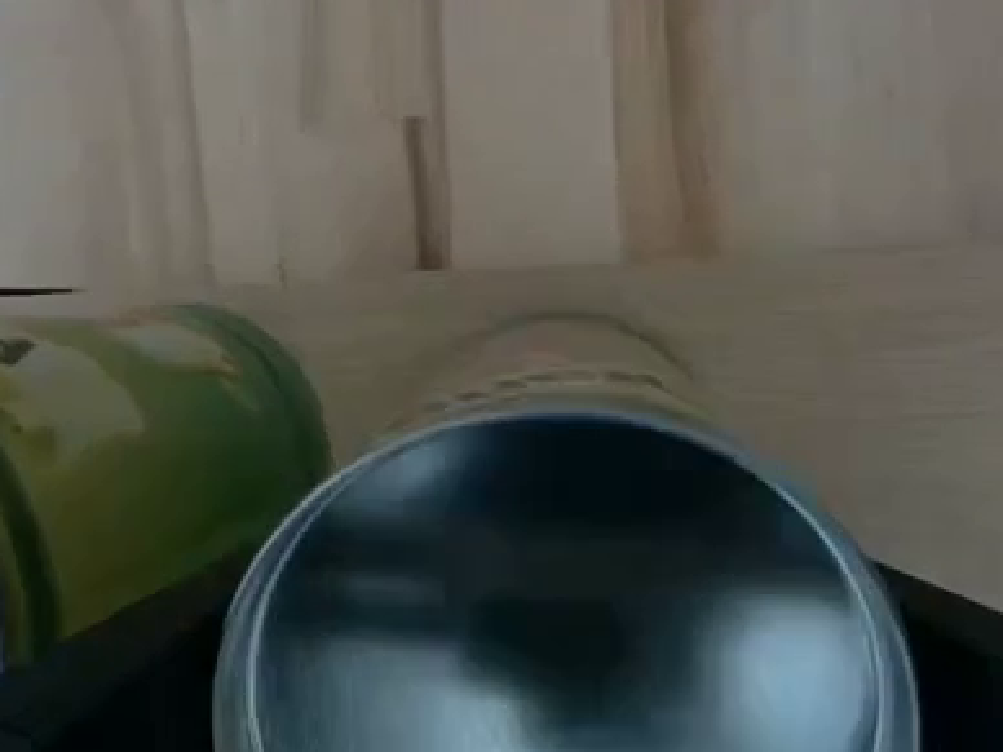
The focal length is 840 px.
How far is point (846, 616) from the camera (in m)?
0.077
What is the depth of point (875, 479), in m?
0.166
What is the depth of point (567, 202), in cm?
21.3
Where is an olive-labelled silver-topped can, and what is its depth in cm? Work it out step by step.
Location: (570, 693)
Endpoints: (231, 611), (893, 611)
Apparent span = 893 − 231 = 662 px
Actual span ≈ 6.2 cm
Distance = focal length × actual span ÷ apparent span = 840 × 6.2 ÷ 662 = 7.9 cm
